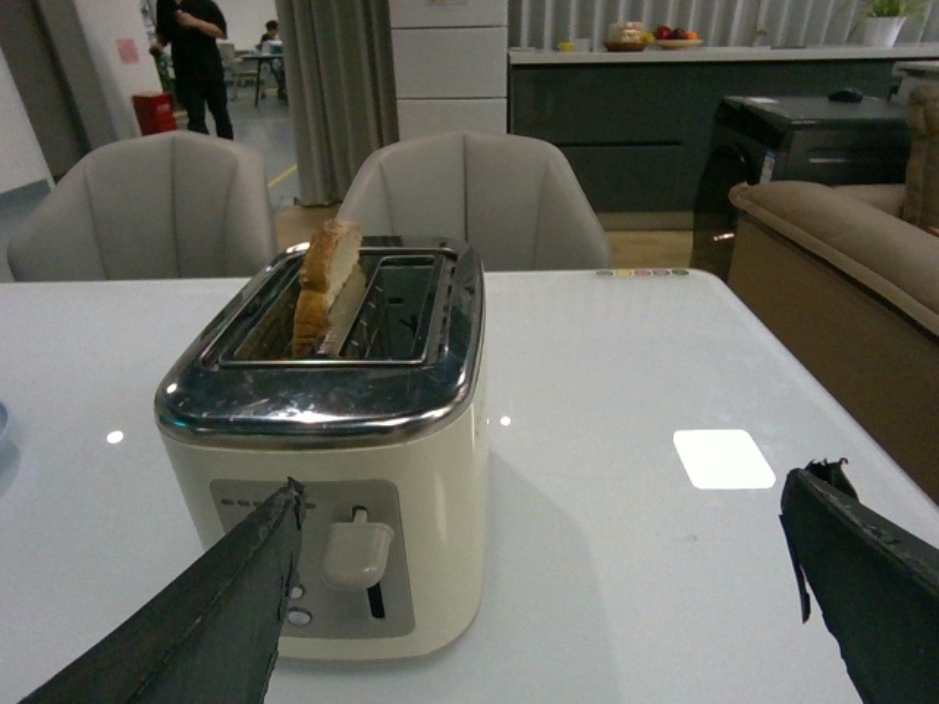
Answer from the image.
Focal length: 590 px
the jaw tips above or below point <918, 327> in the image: Below.
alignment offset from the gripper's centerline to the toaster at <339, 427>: 63 millimetres left, then 75 millimetres down.
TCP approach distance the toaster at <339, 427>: 118 millimetres.
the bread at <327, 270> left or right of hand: Left.
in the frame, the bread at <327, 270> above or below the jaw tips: Above.
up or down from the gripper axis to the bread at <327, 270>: Down.
